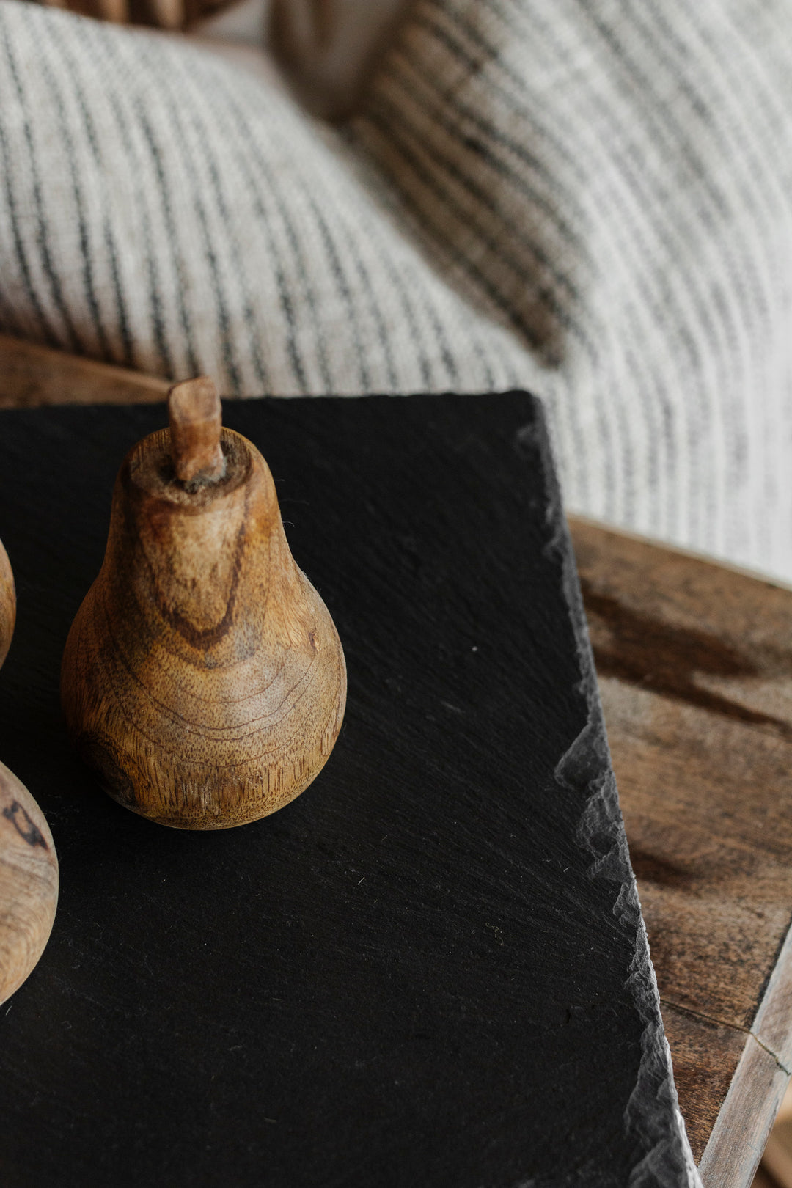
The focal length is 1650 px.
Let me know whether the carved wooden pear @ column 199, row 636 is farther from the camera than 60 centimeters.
no
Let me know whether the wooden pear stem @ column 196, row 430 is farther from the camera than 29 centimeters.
yes
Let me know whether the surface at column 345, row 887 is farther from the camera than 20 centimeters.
yes
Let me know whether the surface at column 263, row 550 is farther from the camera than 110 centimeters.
no
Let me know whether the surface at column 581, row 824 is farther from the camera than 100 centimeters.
no
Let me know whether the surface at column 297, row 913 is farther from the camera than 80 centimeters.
no
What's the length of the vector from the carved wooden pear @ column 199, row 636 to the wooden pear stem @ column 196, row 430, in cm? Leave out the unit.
6.0
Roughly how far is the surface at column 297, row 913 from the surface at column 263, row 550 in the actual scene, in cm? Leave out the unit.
11.7
